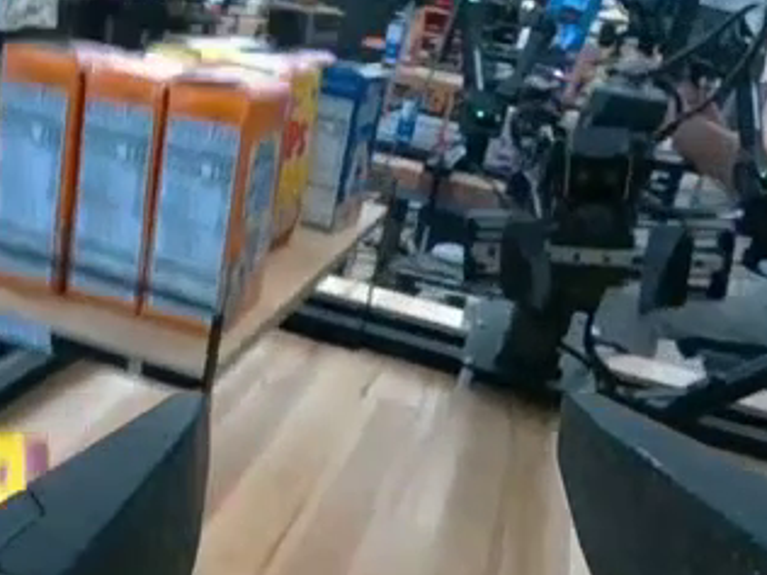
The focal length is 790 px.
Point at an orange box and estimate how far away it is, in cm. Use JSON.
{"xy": [224, 129], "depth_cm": 36.0}
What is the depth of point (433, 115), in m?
2.234
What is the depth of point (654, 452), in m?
0.084
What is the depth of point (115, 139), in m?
0.374
